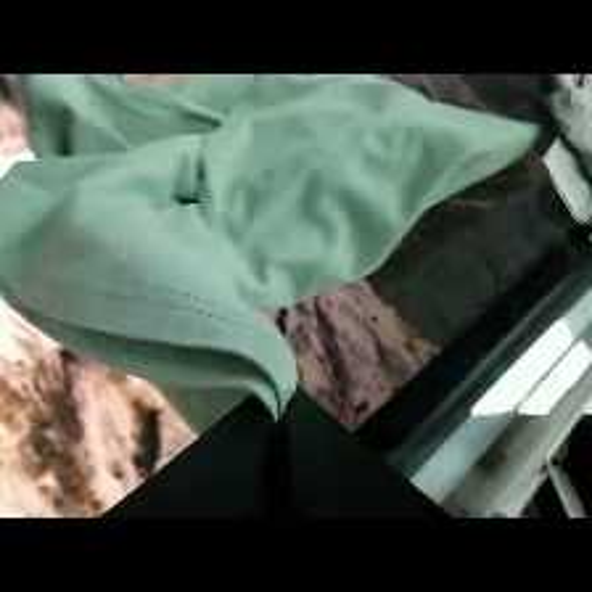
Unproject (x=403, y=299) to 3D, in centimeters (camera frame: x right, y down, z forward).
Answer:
(12.1, -0.6, 60.5)

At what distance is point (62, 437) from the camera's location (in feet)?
0.407

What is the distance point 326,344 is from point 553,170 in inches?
16.09

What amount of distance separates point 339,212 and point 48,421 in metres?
0.244

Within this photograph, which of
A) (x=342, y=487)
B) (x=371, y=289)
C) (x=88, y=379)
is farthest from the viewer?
(x=371, y=289)

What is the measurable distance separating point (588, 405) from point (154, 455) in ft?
1.730

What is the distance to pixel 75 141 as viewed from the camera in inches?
15.69

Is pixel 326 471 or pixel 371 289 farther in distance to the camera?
pixel 371 289

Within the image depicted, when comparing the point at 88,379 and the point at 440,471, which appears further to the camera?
the point at 440,471

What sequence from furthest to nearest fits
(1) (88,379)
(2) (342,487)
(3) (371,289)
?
(3) (371,289), (1) (88,379), (2) (342,487)

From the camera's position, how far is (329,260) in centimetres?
45.6

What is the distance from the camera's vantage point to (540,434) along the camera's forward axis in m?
0.695

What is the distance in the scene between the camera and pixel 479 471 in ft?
2.074

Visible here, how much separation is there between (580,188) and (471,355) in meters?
0.291

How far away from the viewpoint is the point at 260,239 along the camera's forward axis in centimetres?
42.6

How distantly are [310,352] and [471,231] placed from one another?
255 millimetres

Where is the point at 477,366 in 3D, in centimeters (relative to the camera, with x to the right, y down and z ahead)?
(20.9, 6.2, 66.0)

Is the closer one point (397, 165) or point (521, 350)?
point (397, 165)

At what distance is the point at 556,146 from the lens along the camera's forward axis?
76.4 centimetres

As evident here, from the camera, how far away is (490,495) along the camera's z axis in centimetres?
63.3

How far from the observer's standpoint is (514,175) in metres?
0.720

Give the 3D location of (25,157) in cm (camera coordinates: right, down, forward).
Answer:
(-15.8, -9.4, 40.0)

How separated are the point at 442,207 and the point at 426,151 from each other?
0.153m
